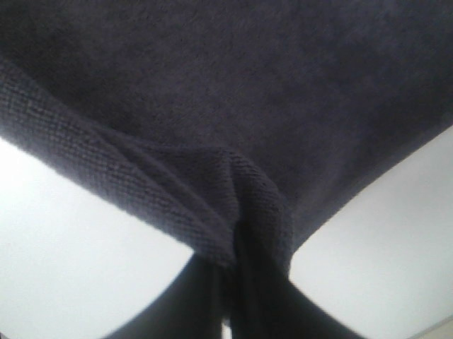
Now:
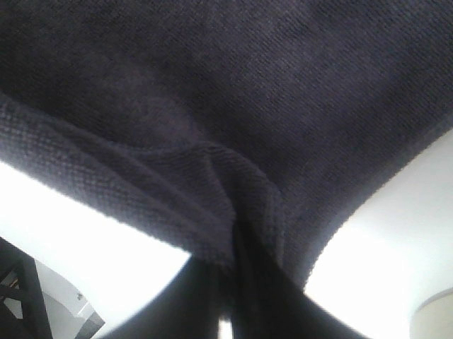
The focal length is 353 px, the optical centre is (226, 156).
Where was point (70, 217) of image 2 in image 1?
[63, 313]
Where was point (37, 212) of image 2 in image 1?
[36, 309]
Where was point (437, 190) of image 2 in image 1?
[333, 296]
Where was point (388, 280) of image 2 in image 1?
out of view
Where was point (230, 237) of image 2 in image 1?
on the gripper
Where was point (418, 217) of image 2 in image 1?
hidden
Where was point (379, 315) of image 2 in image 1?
out of view
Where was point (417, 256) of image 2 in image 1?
out of view
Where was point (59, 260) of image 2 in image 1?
out of view
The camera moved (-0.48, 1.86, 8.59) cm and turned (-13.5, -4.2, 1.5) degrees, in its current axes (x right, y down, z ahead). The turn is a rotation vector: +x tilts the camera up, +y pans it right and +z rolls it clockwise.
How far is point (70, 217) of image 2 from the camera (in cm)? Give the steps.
In image 1: (63, 313)
Lens distortion: small
Corrected for the turn = (63, 313) rotated by (13.5, 4.2, -1.5) degrees = (106, 222)
Shift in x = 106 - 70 = 36 px
Pixels from centre = 106 - 226 = -120 px
Depth = (focal length · move right - pixels from centre · move ahead) / shift = (353 · (-0.48) - (-120) · 8.59) / 36 = (-169.44 - (-1030.8)) / 36 = 861.36 / 36 = 23.9 cm
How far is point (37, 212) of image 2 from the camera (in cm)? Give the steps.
In image 1: (36, 309)
Lens distortion: small
Corrected for the turn = (36, 309) rotated by (13.5, 4.2, -1.5) degrees = (82, 218)
Shift in x = 82 - 37 = 45 px
Pixels from centre = 82 - 226 = -144 px
Depth = (focal length · move right - pixels from centre · move ahead) / shift = (353 · (-0.48) - (-144) · 8.59) / 45 = (-169.44 - (-1236.96)) / 45 = 1067.52 / 45 = 23.7 cm
